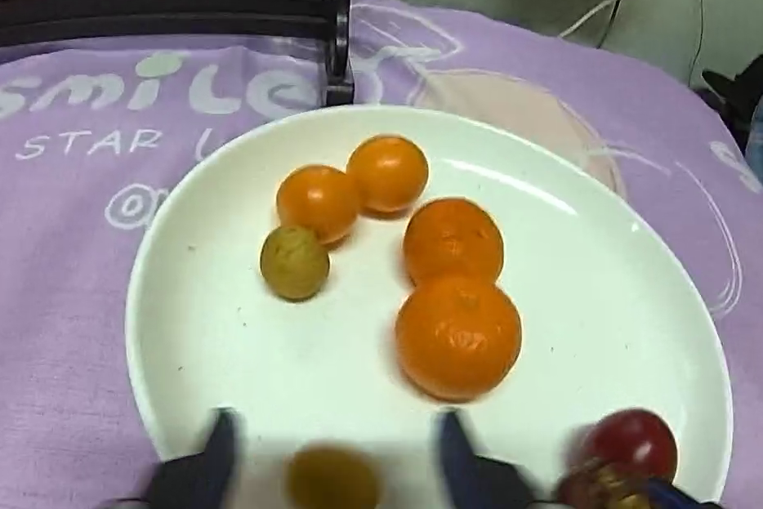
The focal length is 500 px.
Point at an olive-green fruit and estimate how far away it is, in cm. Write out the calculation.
Pixel: (293, 263)
Edge pixels: (293, 302), (296, 226)
Span in the image = √((296 − 293)² + (302 − 226)²) = 76 px
Actual span ≈ 3.0 cm
Depth = focal length × actual span / span in the image = 500 × 3.0 / 76 = 19.7 cm
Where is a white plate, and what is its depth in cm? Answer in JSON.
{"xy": [686, 296], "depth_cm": 20.9}
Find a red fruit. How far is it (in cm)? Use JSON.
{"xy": [633, 439], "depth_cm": 14.3}
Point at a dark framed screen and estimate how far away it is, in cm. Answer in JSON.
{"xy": [131, 11], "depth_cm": 29.2}
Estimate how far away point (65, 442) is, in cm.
15.3
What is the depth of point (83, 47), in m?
0.314
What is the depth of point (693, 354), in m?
0.194
